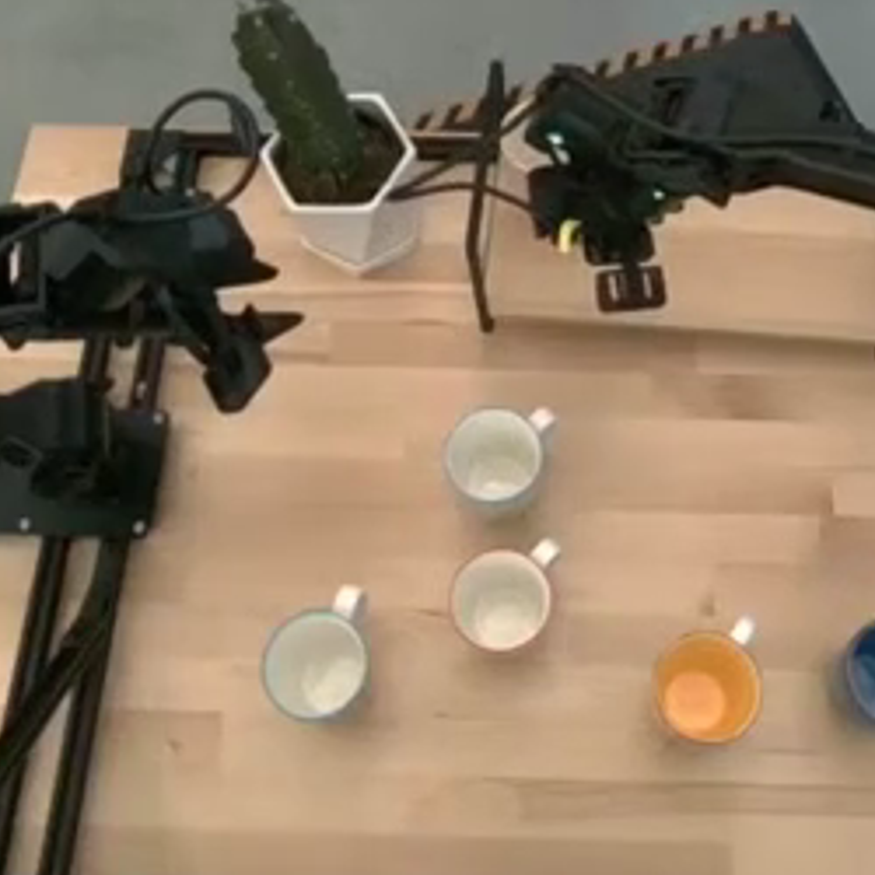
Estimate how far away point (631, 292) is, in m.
0.90
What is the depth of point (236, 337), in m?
0.79
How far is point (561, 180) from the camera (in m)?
0.87
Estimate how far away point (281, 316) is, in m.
0.86
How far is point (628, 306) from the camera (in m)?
0.90
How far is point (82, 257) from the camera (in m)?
0.69
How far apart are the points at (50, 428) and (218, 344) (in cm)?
21.9
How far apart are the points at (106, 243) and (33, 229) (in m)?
0.07
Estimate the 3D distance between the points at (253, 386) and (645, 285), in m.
0.32
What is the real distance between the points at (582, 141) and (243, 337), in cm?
27.7
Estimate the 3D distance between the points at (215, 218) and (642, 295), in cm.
33.4
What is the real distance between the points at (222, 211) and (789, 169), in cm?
39.1
